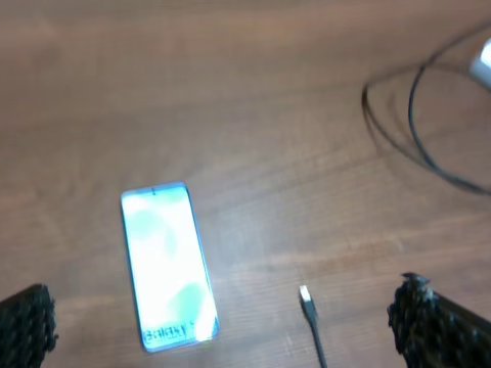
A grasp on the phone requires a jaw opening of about 7.4 cm.
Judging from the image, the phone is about 16.6 cm long.
